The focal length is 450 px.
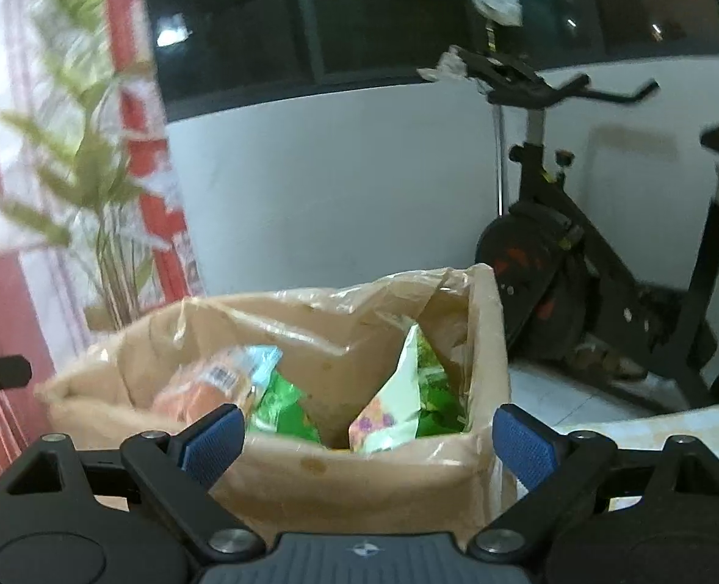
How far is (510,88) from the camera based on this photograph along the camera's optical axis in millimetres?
1028

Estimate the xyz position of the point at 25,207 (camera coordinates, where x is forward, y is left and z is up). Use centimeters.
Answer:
(54.6, 50.7, 13.0)

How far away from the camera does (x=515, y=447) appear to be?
103 millimetres

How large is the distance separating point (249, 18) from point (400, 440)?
1442 millimetres

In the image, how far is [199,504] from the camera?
2.52 inches

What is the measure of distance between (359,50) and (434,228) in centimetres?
67.1

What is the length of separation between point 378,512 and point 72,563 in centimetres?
14.0

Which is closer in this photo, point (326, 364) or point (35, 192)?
point (326, 364)

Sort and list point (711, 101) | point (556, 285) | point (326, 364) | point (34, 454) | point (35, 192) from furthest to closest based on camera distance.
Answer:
point (556, 285), point (711, 101), point (35, 192), point (326, 364), point (34, 454)

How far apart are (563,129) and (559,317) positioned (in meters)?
0.617

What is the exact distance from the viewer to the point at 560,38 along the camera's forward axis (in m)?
1.340

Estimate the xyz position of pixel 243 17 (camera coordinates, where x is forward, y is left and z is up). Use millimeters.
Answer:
(1238, 376, 884)

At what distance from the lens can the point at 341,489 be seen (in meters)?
0.167

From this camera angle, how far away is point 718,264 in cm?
76.8

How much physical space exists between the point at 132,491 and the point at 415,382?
21.1cm

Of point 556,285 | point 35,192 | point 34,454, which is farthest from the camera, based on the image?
point 556,285

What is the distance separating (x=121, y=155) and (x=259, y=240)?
540 mm

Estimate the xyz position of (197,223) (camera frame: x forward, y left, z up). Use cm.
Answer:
(113.0, 42.4, 17.9)

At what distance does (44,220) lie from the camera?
579 millimetres

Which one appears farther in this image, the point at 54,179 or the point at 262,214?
the point at 262,214

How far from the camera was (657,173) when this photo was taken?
106.0 centimetres

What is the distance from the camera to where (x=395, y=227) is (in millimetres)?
1434

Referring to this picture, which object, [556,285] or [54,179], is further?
[556,285]
